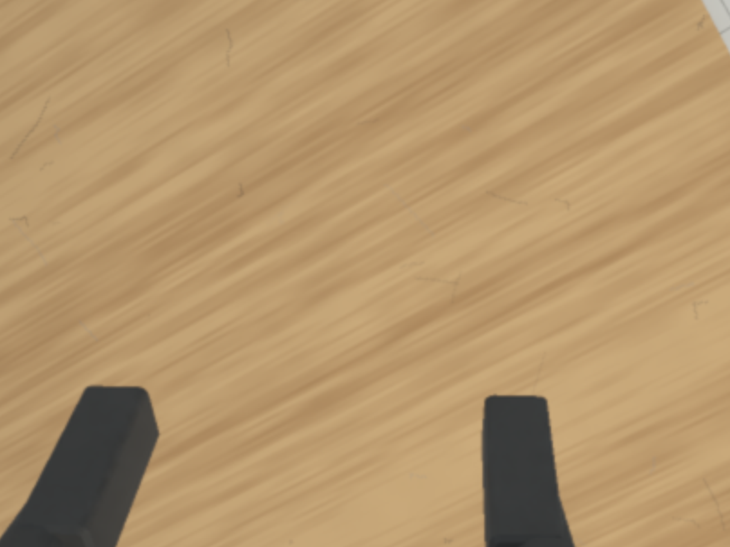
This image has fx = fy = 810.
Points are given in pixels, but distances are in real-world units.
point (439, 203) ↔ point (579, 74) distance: 0.031m
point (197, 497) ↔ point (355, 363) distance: 0.040m
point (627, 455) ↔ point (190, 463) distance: 0.079m
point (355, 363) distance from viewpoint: 0.143m
